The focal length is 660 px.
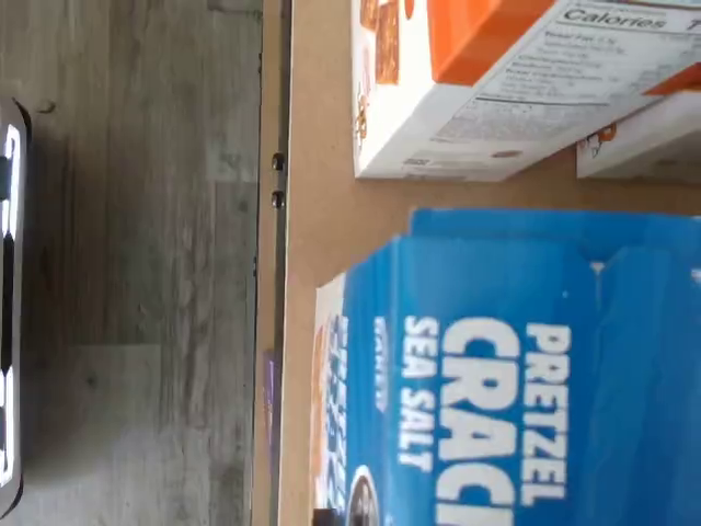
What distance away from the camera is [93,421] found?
0.949 m

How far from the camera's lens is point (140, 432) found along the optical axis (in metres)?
0.959

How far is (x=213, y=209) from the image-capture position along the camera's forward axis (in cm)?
100.2

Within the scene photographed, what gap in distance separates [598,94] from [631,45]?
0.034m

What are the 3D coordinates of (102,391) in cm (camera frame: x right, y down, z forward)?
(-37.0, 16.7, 95.4)

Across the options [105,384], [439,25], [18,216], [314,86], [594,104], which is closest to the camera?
[439,25]

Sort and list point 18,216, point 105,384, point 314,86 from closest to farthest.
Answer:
point 314,86
point 18,216
point 105,384

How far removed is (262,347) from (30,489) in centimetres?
37.6

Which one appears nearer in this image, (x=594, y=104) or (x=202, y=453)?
(x=594, y=104)

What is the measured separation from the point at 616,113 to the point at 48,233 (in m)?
0.915

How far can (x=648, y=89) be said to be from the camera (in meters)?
0.186

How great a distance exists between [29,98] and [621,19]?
3.290ft

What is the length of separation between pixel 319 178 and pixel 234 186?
73.0cm

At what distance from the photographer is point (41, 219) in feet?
3.136

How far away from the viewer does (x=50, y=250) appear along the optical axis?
95.5 centimetres

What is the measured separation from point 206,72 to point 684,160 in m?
0.859

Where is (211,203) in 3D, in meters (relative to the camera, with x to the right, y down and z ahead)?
(-0.225, -0.109, 1.003)

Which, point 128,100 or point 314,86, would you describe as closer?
point 314,86

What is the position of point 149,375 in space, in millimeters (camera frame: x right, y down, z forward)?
(-307, 146, 967)

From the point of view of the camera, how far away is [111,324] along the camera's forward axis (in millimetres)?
963

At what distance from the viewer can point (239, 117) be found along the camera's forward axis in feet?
3.346

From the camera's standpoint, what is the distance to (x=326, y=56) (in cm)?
31.1

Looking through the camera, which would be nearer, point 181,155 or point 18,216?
point 18,216
